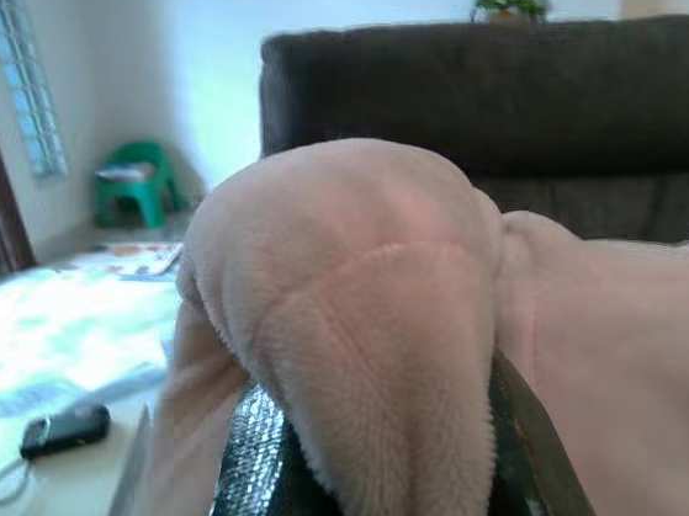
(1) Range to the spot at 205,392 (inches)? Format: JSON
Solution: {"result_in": 4.1}
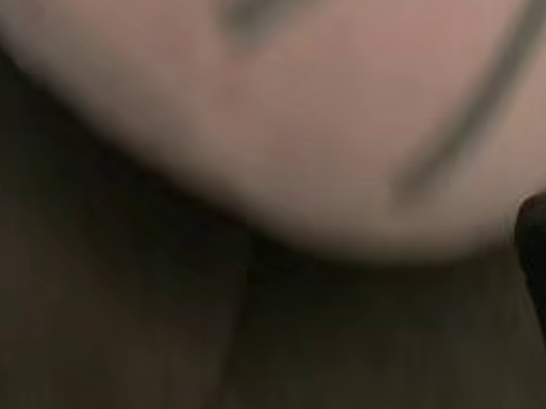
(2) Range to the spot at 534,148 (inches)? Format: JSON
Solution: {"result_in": 8.1}
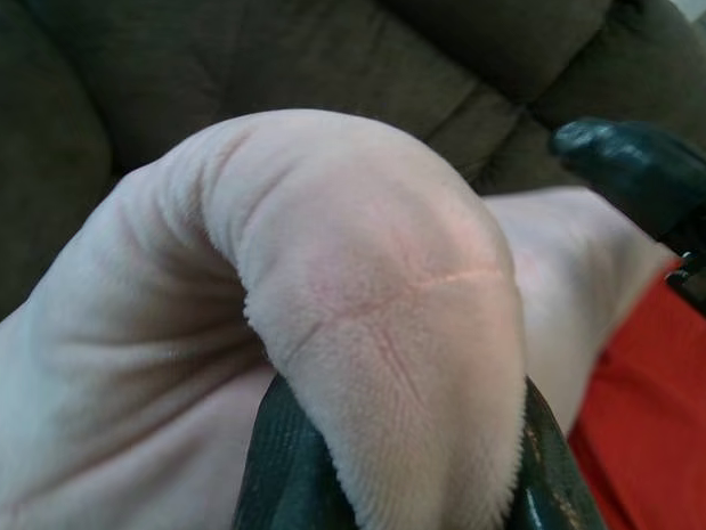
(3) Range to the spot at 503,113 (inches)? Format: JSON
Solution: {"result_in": 25.7}
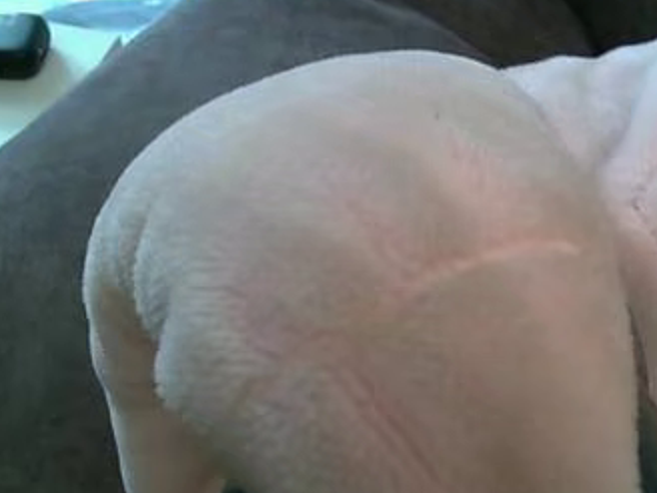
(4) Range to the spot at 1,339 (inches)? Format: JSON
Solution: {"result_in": 10.3}
